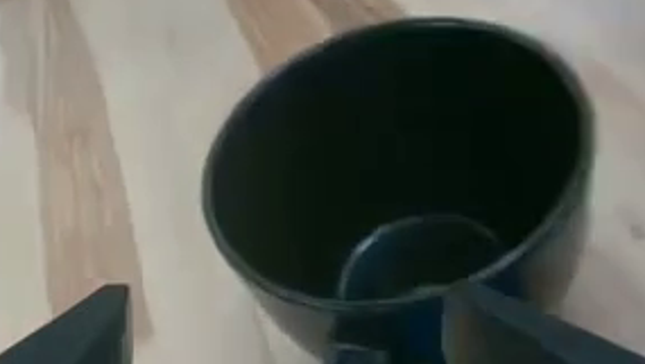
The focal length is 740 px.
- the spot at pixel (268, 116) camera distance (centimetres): 24.1
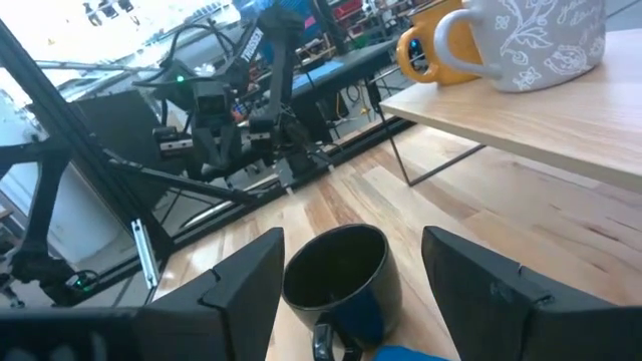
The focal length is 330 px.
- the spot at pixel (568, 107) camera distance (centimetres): 23.5
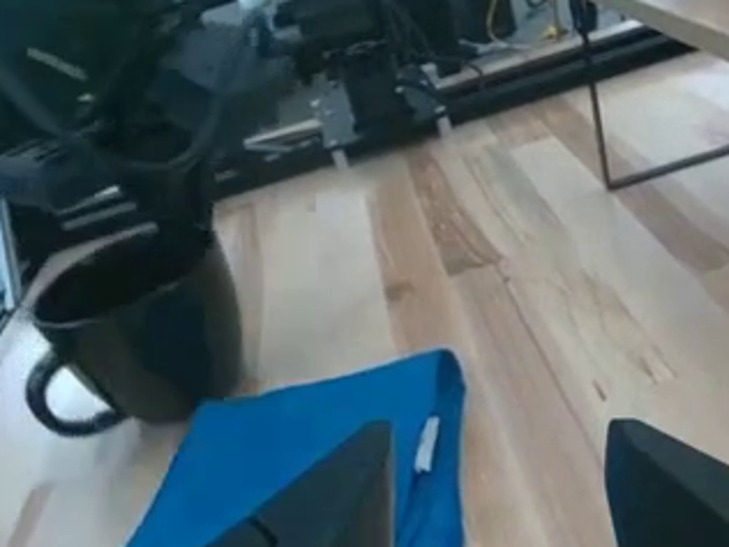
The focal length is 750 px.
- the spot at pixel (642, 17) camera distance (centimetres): 38.3
